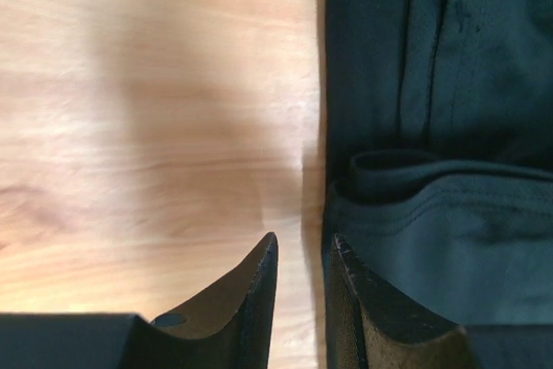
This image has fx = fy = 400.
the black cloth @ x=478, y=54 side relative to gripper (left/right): right
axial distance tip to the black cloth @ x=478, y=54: 46 mm
